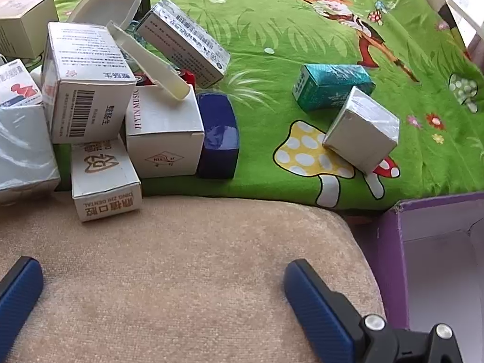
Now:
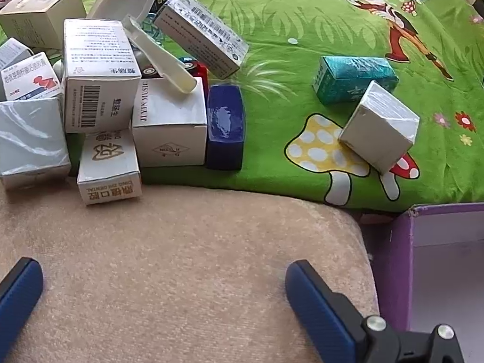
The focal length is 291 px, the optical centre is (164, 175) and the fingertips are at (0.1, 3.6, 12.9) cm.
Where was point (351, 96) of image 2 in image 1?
[331, 102]
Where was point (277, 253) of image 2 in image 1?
[286, 255]
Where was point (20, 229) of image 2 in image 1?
[13, 255]
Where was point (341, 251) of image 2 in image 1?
[343, 248]
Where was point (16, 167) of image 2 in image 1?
[2, 182]
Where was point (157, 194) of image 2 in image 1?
[156, 205]
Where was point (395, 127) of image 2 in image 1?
[380, 129]
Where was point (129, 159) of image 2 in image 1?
[127, 169]
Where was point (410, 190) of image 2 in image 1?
[393, 188]
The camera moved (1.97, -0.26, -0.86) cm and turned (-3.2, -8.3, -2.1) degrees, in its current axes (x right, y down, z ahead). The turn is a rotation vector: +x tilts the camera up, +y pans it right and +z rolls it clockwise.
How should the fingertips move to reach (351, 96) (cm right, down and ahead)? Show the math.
Match in image 1: (331, 102)
Lens distortion: too large to triangulate
Depth: about 18.6 cm
Right of the camera: about 14.6 cm
Down from the camera: about -6.2 cm
From the fingertips = (right, down, depth) - fingertips = (14.6, -6.2, 18.6) - (0.1, 3.6, 12.9) = (14.5, -9.8, 5.7) cm
Between the fingers? no
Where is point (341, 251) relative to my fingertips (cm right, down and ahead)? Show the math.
Match in image 1: (343, 248)
Lens distortion: too large to triangulate
Depth: about 11.8 cm
Right of the camera: about 8.5 cm
Down from the camera: about 3.7 cm
From the fingertips = (right, down, depth) - fingertips = (8.5, 3.7, 11.8) - (0.1, 3.6, 12.9) = (8.4, 0.1, -1.1) cm
Between the fingers? no
